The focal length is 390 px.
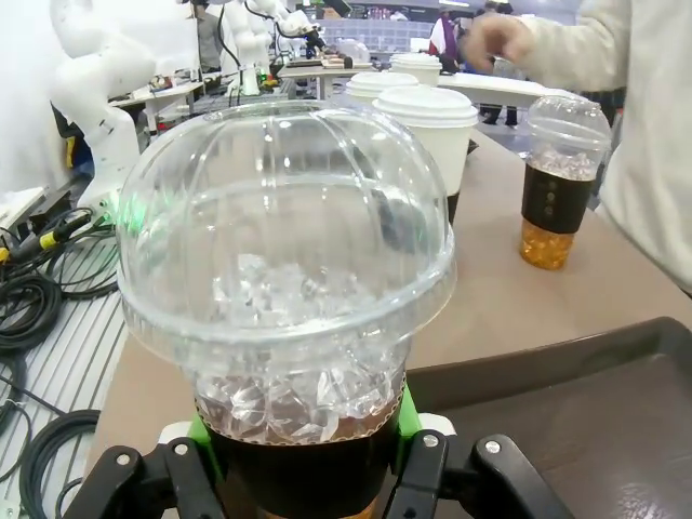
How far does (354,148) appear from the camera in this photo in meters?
0.080

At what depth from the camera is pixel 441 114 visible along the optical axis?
10.56 inches

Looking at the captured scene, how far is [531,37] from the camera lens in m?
0.443

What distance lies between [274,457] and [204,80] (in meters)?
2.848

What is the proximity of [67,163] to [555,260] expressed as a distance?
4.031 meters

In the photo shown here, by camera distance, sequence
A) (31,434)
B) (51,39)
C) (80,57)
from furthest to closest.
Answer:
(51,39), (80,57), (31,434)

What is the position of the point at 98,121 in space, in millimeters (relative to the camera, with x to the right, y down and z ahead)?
(-493, -294, 631)

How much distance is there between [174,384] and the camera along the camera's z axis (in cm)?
26.5

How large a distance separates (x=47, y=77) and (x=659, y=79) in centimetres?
376.9

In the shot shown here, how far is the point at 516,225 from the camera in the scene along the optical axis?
18.44 inches

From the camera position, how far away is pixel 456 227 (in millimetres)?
460

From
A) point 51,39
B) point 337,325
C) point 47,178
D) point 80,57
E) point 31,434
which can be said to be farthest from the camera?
point 47,178

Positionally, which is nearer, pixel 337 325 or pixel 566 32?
pixel 337 325

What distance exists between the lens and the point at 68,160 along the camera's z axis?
2.972 metres

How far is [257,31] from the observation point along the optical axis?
213.3cm

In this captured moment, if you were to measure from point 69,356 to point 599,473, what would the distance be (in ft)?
2.064

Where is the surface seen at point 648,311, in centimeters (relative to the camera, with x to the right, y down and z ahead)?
(31.2, 4.4, 31.8)

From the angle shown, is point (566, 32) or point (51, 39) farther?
point (51, 39)

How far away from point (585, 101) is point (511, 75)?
193.59 inches

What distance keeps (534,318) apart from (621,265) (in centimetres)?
18.2

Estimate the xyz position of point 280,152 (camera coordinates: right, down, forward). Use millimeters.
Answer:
(-14, -24, 78)

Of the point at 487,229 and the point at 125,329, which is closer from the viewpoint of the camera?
the point at 487,229

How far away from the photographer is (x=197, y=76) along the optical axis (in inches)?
89.31
